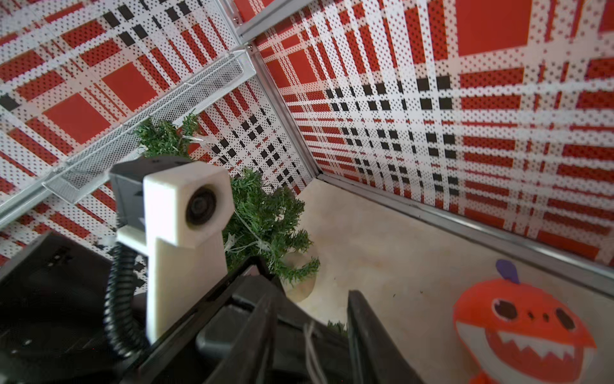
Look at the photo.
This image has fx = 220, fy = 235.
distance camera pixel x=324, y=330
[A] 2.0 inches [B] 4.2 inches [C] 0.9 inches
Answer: B
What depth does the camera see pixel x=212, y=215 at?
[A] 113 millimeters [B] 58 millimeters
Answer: A
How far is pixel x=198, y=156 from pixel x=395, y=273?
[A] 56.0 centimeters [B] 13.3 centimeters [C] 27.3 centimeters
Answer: A
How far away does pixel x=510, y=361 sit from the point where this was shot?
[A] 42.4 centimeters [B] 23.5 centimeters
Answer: B
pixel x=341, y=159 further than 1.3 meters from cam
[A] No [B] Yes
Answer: A
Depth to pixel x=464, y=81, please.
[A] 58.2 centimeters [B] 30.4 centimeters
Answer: B
